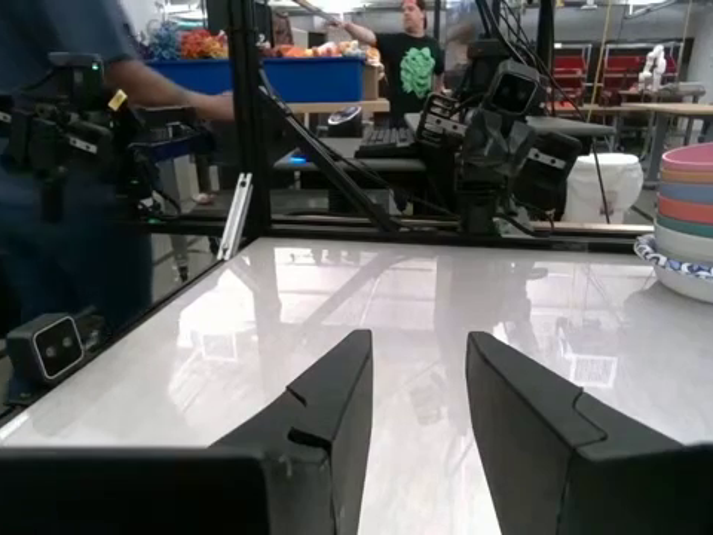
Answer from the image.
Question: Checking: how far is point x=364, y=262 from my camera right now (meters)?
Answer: 0.716 meters

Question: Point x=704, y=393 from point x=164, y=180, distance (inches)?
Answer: 37.6 inches

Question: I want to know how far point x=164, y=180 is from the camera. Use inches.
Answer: 39.1 inches

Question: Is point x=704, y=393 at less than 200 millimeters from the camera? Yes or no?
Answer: No

